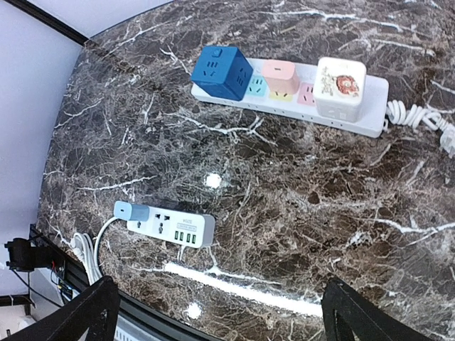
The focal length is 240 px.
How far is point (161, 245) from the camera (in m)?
0.399
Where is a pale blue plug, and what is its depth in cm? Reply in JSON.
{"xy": [125, 211], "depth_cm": 35.3}
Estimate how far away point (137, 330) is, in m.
0.386
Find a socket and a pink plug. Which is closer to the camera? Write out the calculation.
Socket: pixel (192, 230), depth ≈ 34.3 cm
Pink plug: pixel (279, 72), depth ≈ 28.3 cm
Depths: 28.3 < 34.3
Closer to the camera: pink plug
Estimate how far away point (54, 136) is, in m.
0.677
